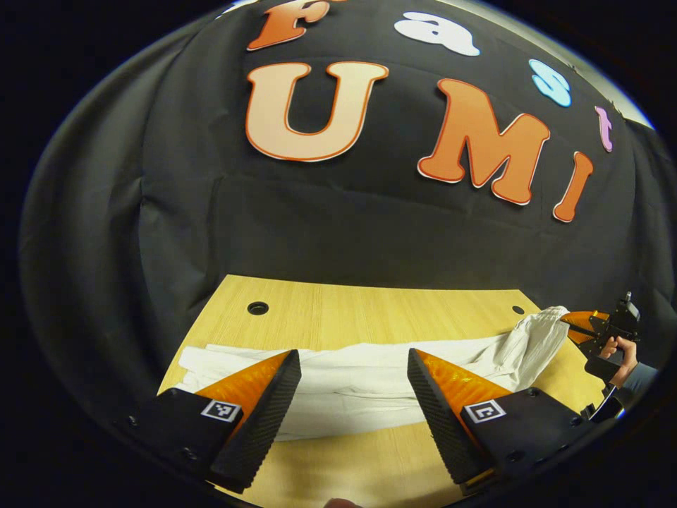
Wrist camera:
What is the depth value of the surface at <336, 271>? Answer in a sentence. It's roughly 40.8 cm from the lens.
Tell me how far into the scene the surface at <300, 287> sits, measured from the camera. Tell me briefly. 40.5 cm from the camera.
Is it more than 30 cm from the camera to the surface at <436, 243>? Yes.
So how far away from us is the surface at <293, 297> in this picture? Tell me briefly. Looks like 37.8 cm.
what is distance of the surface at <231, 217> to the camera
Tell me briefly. About 34.6 cm from the camera.
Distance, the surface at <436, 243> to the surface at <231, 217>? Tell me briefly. About 35.3 cm apart.
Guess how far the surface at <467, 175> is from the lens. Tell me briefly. Maybe 27.8 cm.
